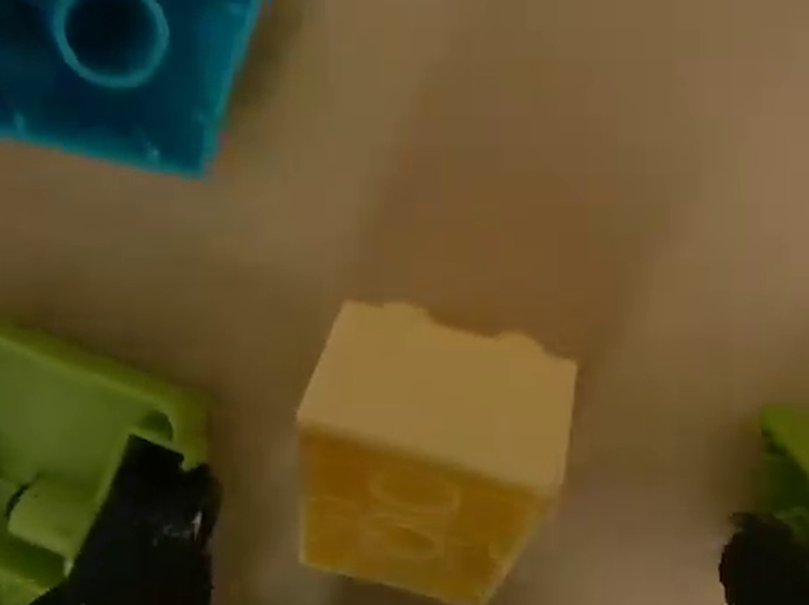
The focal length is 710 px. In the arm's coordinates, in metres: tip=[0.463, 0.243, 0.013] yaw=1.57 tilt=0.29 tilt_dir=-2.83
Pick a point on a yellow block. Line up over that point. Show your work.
Yellow block: at (433, 444)
Where the gripper would land: (461, 551)
Error right in the image ≈ -0.003 m
Error up in the image ≈ 0.018 m
Image right, in the arm's axes = (cos(yaw), sin(yaw)) = (cos(1.57), sin(1.57)) = (0.001, 1.000)
Image up, in the arm's axes = (-sin(yaw), cos(yaw)) = (-1.000, 0.001)
Move = error right * image right + error up * image up = -0.003 * (0.001, 1.000) + 0.018 * (-1.000, 0.001) = (-0.018, -0.003) m
Target = tip + move = (0.463, 0.243) + (-0.018, -0.003) = (0.445, 0.240) m
Distance to move = sqrt((-0.018)^2 + (-0.003)^2) = 0.018 m
Already lined up (within 0.02 m)? 0.018 < 0.02, so yes
